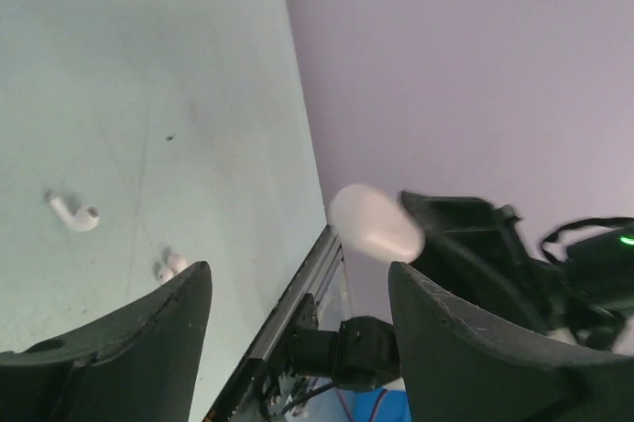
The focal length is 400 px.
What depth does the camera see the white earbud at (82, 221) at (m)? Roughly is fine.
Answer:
0.25 m
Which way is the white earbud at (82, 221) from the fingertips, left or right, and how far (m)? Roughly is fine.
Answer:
left: 0.14 m
